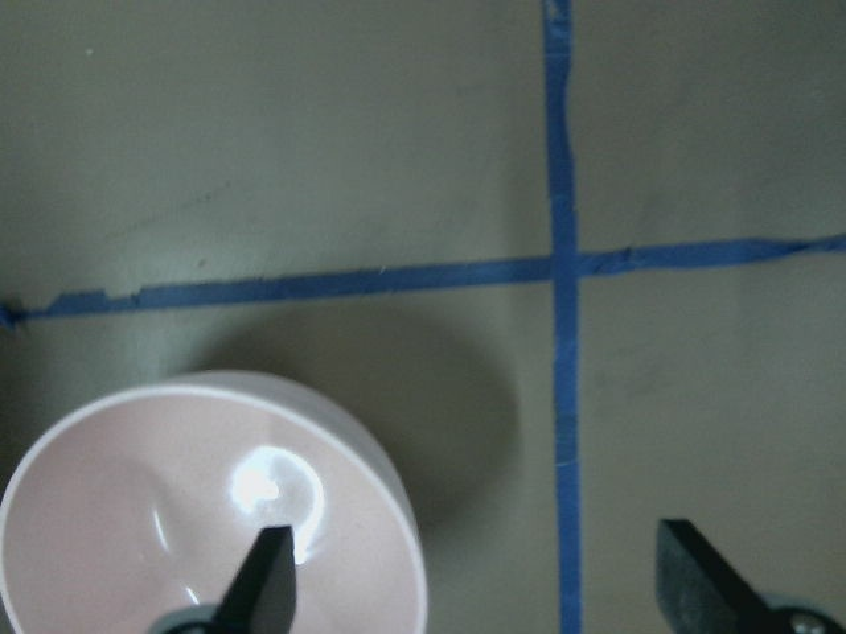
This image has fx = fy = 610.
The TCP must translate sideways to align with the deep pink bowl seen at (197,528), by 11.4cm to the left.
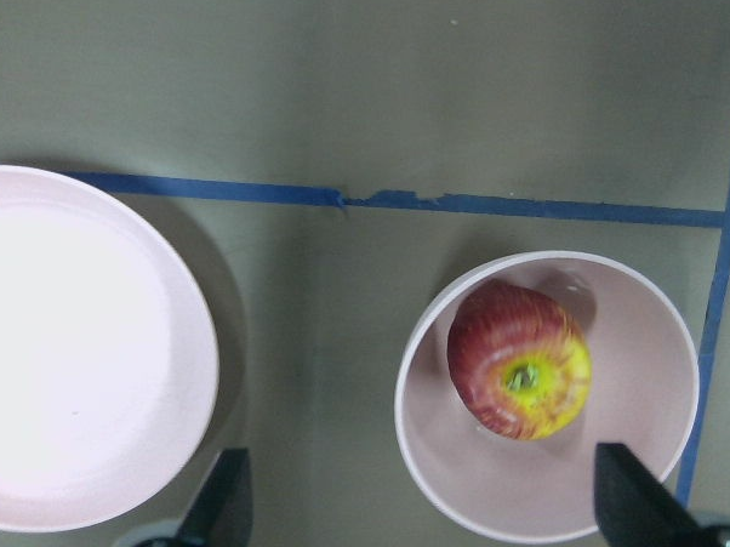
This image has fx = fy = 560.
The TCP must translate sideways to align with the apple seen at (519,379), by 5.8cm to the right.
